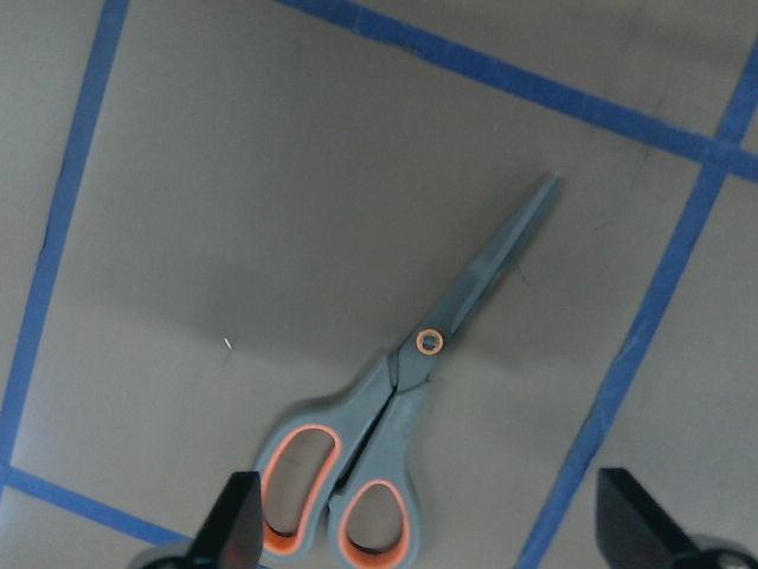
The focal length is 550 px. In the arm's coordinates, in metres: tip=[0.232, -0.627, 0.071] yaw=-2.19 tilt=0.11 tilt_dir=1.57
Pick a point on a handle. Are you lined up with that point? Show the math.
Handle: pixel (380, 467)
Spot straight below the gripper: (426, 398)
Offset right in the image ≈ -0.020 m
Offset up in the image ≈ -0.031 m
Image right, in the arm's axes = (cos(yaw), sin(yaw)) = (cos(-2.19), sin(-2.19)) = (-0.580, -0.814)
Image up, in the arm's axes = (-sin(yaw), cos(yaw)) = (0.814, -0.580)
Move = offset right × image right + offset up × image up = -0.020 × (-0.580, -0.814) + (-0.031) × (0.814, -0.580) = (-0.014, 0.034) m
Target = tip + move = (0.232, -0.627) + (-0.014, 0.034) = (0.218, -0.593) m
Length of the move = √((-0.014)² + 0.034²) = 0.037 m
Lined up (within 0.02 m)? 0.037 ≥ 0.02, so no
